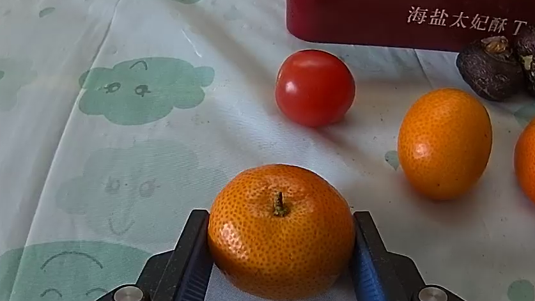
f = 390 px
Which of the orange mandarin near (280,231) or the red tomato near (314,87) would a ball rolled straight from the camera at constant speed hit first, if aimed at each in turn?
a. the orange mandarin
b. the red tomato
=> a
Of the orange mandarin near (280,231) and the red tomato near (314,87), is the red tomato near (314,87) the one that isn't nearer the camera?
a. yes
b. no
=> a
